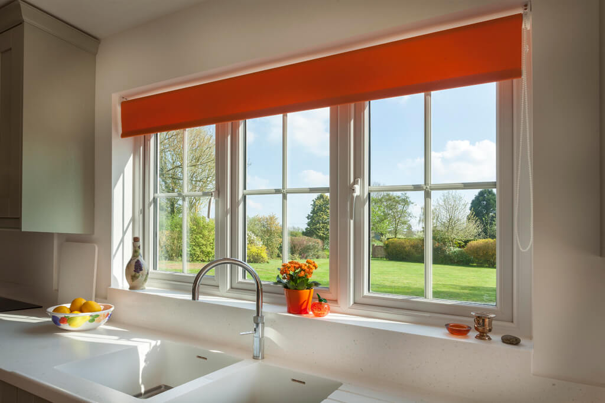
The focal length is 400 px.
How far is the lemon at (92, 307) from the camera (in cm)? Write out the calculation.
Opposite edges: (80, 307), (101, 307)
Actual size ≈ 10.7 cm
Size in pixels = 101 - 80 = 21 px
Depth = focal length * actual size / size in pixels = 400 * 10.7 / 21 = 203.8 cm
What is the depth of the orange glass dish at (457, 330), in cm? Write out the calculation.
Opposite edges: (445, 326), (471, 330)
Actual size ≈ 8.8 cm
Size in pixels = sqrt((471 - 445)^2 + (330 - 326)^2) = 26 px
Depth = focal length * actual size / size in pixels = 400 * 8.8 / 26 = 135.4 cm
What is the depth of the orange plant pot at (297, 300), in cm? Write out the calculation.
Opposite edges: (284, 292), (313, 292)
Actual size ≈ 12.1 cm
Size in pixels = 313 - 284 = 29 px
Depth = focal length * actual size / size in pixels = 400 * 12.1 / 29 = 166.9 cm
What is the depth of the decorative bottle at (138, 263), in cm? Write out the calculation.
Opposite edges: (137, 236), (136, 290)
Actual size ≈ 29.8 cm
Size in pixels = sqrt((137 - 136)^2 + (290 - 236)^2) = 54 px
Depth = focal length * actual size / size in pixels = 400 * 29.8 / 54 = 220.7 cm
